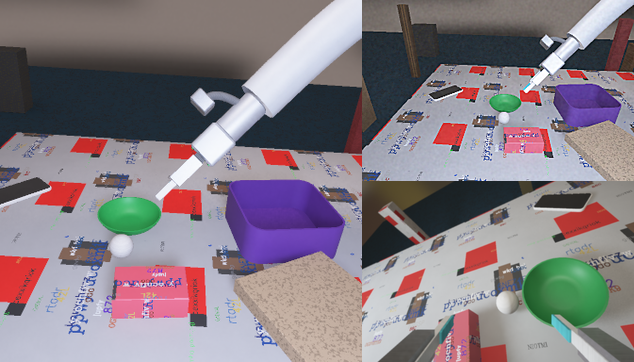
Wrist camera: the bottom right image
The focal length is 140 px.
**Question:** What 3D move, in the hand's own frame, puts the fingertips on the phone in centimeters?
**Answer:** 18.6 centimetres to the right, 22.1 centimetres up and 24.2 centimetres forward

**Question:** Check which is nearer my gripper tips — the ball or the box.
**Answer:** The ball

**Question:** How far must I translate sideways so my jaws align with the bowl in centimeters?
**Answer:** 11.9 centimetres to the right

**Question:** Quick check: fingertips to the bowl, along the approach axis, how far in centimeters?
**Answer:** About 10.1 centimetres

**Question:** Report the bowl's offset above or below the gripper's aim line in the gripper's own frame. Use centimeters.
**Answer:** 0.6 centimetres up

